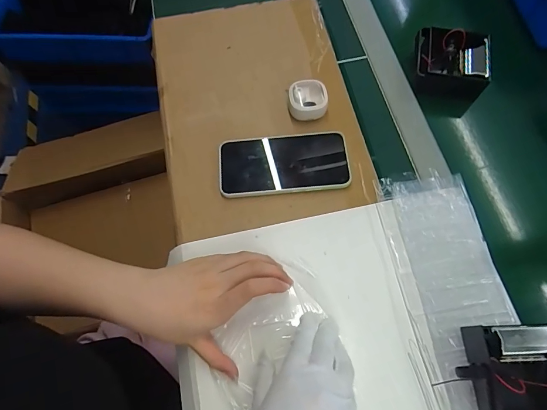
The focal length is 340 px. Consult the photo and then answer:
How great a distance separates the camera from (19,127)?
1548mm

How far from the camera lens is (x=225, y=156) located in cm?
42.3

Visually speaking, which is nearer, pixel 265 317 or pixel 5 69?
pixel 265 317

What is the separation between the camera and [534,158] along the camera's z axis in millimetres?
753

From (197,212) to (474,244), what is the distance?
0.316 metres

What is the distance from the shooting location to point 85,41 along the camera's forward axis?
2.770ft

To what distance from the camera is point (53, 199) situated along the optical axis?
926 millimetres

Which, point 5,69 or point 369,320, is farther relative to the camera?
point 5,69

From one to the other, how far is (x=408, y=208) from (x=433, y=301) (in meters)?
0.106

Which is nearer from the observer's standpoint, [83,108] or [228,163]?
[228,163]

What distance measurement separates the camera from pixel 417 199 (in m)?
0.398

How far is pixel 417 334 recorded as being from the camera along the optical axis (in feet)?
1.142

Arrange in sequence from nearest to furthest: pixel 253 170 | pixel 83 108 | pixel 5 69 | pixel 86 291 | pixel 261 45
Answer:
1. pixel 86 291
2. pixel 253 170
3. pixel 261 45
4. pixel 83 108
5. pixel 5 69

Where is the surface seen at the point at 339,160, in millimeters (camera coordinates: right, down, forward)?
(80, -55, 416)

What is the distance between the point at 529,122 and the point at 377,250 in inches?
23.57

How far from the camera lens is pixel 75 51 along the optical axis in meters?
0.880

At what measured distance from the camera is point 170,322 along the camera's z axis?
0.315 metres

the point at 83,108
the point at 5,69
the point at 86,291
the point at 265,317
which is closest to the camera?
the point at 86,291

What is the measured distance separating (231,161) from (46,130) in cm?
144.6

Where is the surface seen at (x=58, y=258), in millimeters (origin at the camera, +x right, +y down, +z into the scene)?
(-216, 54, 340)

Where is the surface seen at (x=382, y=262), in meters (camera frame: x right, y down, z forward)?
(0.119, 0.063, 0.372)

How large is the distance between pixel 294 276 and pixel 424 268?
14.1cm

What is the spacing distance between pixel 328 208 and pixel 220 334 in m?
0.184
